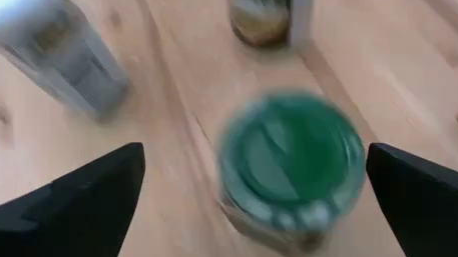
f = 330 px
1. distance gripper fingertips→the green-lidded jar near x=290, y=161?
0.015 m
